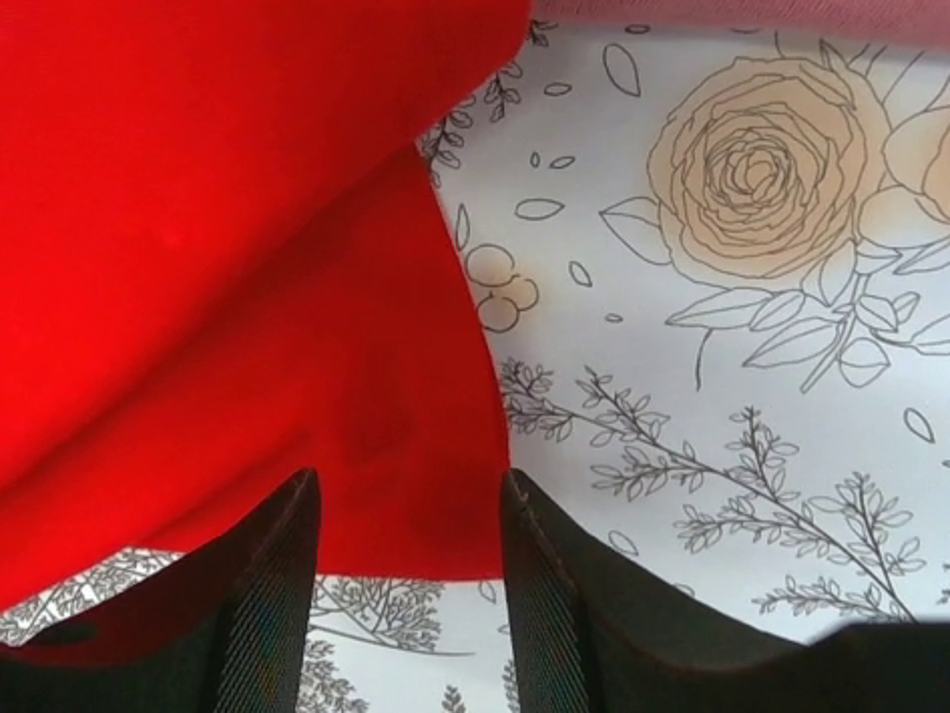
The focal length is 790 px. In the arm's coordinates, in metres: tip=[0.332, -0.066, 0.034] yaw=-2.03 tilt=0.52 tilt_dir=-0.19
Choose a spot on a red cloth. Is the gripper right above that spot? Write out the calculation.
Red cloth: pixel (113, 256)
Where the gripper would land: (423, 439)
Offset right in the picture ≈ -0.066 m
Offset up in the picture ≈ 0.038 m
Picture right, in the arm's axes = (cos(yaw), sin(yaw)) = (cos(-2.03), sin(-2.03)) = (-0.443, -0.896)
Picture up, in the arm's axes = (-sin(yaw), cos(yaw)) = (0.896, -0.443)
Move = offset right · picture right + offset up · picture up = -0.066 · (-0.443, -0.896) + 0.038 · (0.896, -0.443) = (0.063, 0.042) m
New position = tip + move = (0.332, -0.066) + (0.063, 0.042) = (0.395, -0.024) m
Distance to move = √(0.063² + 0.042²) = 0.076 m
Lined up (within 0.02 m)? 0.076 ≥ 0.02, so no
